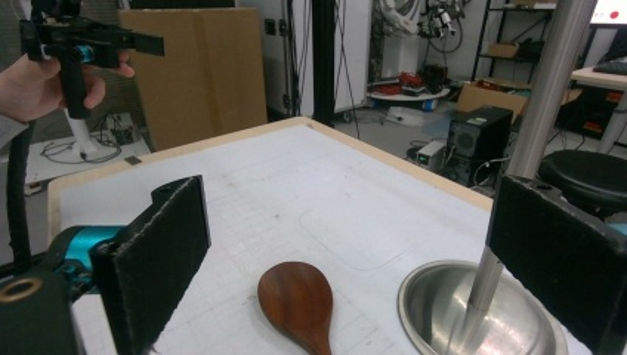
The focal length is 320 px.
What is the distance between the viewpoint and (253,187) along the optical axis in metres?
0.539

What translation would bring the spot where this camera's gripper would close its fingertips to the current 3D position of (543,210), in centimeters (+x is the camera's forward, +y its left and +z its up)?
(-3.8, -4.5, -0.1)

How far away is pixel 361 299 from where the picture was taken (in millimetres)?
332

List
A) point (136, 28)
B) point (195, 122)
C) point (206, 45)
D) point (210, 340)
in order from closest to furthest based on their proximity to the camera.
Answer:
point (210, 340) → point (136, 28) → point (206, 45) → point (195, 122)

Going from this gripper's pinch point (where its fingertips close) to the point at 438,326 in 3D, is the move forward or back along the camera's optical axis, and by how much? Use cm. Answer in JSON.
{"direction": "forward", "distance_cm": 18.8}

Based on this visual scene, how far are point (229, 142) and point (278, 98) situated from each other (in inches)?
69.42

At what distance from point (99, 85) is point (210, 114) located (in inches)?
67.19

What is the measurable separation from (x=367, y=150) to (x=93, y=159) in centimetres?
192.3

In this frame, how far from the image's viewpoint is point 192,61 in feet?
5.995

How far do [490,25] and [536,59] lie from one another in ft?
2.128

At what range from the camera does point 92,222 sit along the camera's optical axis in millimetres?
464

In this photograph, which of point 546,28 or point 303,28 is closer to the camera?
point 303,28

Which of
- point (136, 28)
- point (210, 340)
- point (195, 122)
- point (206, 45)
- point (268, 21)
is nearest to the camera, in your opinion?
point (210, 340)

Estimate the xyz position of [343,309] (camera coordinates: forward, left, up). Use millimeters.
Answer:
(322, -30, -134)

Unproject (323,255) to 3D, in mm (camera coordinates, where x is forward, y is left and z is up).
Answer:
(392, -12, -96)

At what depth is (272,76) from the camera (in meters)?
2.399

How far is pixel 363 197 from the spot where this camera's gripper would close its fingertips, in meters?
0.399

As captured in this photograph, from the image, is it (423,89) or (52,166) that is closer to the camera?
(52,166)

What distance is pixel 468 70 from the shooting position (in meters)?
3.136

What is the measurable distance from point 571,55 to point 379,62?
332.4 cm

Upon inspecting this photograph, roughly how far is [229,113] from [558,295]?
2.127 meters

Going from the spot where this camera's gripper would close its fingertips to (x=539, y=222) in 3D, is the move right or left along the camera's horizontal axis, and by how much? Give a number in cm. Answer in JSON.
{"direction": "right", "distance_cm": 4.5}

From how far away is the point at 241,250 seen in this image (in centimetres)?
40.3

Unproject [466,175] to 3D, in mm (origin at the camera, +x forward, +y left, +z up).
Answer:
(1728, -825, 8)

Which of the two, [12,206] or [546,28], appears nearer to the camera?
[12,206]

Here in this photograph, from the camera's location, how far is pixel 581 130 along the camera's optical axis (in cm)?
246.0

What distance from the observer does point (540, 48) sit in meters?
2.570
